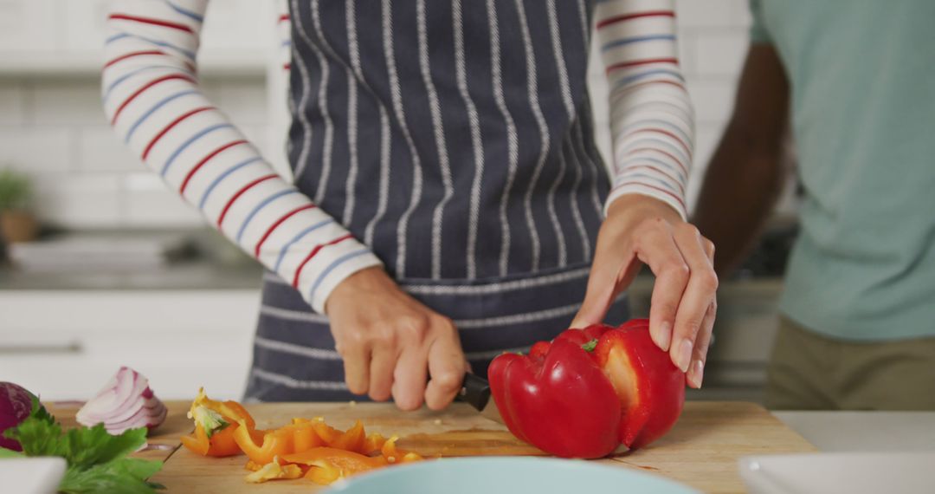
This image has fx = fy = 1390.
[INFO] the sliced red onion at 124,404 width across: 2 inches
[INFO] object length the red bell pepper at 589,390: 5 inches
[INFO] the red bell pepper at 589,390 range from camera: 35 inches
